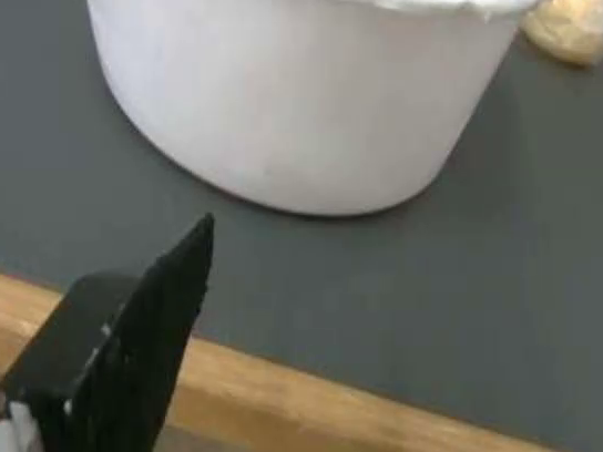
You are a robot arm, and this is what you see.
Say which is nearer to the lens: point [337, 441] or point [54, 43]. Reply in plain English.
Point [337, 441] is nearer.
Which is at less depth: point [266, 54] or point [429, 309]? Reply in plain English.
Point [266, 54].
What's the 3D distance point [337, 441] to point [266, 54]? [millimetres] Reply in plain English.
Roughly 101 millimeters in a straight line.
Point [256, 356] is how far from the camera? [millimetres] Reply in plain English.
Close to 195 millimeters.
